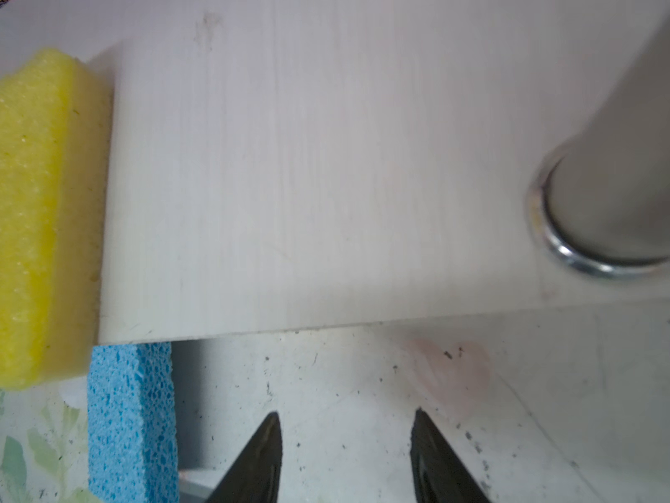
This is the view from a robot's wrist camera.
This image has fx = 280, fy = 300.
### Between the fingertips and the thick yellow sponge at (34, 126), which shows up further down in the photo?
In the photo, the fingertips appear further down.

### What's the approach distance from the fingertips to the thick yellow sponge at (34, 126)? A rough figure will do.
Moving straight along its axis, the tool tip reaches the level of the thick yellow sponge at (34, 126) after 5 centimetres.

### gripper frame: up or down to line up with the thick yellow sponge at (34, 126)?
To aim directly at the thick yellow sponge at (34, 126), the end effector must shift, in its own frame, up.

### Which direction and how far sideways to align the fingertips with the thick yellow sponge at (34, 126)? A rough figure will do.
The side-to-side move that centers the gripper on the thick yellow sponge at (34, 126) is 12 centimetres to the left.

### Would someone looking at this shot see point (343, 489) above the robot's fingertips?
No.

